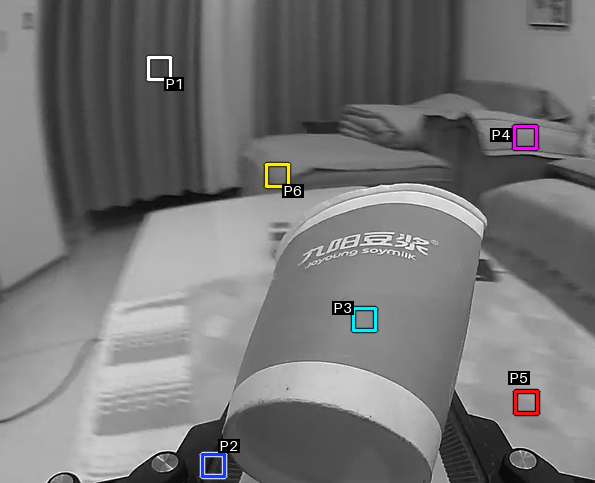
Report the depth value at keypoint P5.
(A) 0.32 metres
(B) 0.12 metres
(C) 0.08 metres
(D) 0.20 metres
A
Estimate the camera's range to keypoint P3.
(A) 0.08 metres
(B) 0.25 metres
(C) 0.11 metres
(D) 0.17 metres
A
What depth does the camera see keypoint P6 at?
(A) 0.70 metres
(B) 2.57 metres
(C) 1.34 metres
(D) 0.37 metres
C
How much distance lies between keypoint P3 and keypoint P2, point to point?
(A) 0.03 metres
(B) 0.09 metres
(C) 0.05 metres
C
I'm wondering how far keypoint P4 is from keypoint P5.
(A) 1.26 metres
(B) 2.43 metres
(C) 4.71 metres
A
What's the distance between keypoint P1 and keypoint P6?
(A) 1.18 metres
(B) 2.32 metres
A
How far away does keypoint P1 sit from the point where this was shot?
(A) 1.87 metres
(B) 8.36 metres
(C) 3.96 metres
A
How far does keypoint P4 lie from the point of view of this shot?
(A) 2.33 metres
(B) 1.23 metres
B
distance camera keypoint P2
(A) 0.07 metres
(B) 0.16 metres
A
